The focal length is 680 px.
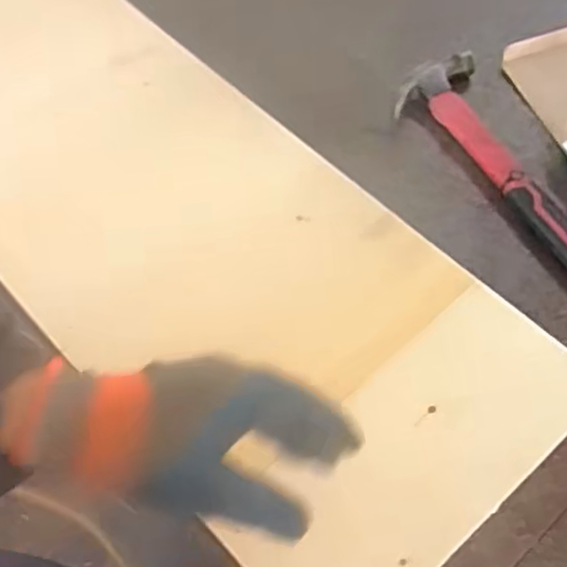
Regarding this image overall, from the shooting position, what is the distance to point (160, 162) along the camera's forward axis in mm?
765

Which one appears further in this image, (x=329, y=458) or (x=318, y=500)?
(x=318, y=500)

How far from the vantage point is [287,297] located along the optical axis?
26.49 inches

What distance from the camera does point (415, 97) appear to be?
2.563 feet

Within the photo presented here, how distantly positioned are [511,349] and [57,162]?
53.8 cm

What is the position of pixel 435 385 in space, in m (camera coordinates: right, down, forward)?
(0.133, 0.090, 0.583)

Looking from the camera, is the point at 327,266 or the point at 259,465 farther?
the point at 327,266

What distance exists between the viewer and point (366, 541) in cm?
53.2

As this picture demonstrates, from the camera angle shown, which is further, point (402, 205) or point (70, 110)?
point (70, 110)

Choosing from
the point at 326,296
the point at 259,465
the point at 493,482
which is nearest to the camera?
the point at 259,465

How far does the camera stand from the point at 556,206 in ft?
2.349

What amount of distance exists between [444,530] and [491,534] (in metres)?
0.047

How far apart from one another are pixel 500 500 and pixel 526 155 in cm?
38.6

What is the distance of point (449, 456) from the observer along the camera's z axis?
0.556 metres

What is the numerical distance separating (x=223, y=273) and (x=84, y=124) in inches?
10.34

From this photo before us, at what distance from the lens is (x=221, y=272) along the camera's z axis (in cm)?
69.8

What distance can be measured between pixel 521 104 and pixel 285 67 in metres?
0.806

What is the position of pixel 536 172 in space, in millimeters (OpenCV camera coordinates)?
(269, -116, 734)

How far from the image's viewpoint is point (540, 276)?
0.665 m

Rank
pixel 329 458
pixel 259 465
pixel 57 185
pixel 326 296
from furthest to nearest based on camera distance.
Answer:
pixel 57 185 → pixel 326 296 → pixel 329 458 → pixel 259 465

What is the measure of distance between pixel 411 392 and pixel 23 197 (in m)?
0.490

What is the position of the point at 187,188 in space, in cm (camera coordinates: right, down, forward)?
(-10.3, -10.1, 74.9)

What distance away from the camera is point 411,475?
55.3cm
